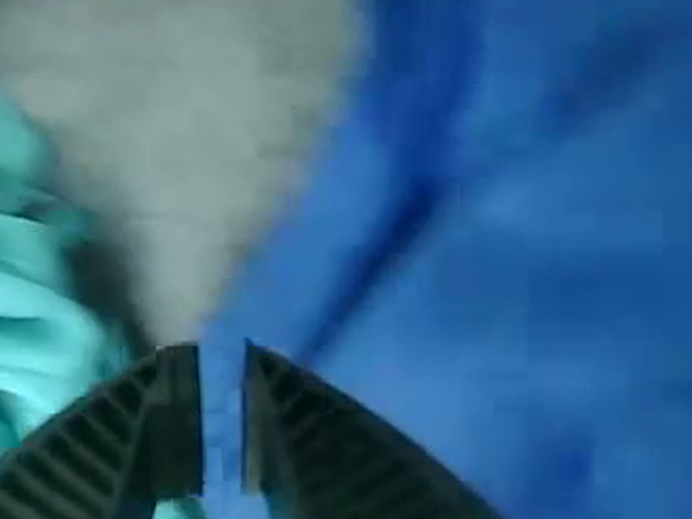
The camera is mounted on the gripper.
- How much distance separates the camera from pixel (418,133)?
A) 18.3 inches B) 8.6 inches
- B
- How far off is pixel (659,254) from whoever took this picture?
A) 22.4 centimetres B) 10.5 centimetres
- A
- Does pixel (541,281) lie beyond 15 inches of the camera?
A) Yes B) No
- B
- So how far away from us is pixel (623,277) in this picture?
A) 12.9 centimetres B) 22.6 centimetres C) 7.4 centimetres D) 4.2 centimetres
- B
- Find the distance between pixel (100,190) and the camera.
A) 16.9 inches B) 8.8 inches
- B
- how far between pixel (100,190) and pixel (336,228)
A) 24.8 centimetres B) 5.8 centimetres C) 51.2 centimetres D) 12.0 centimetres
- B
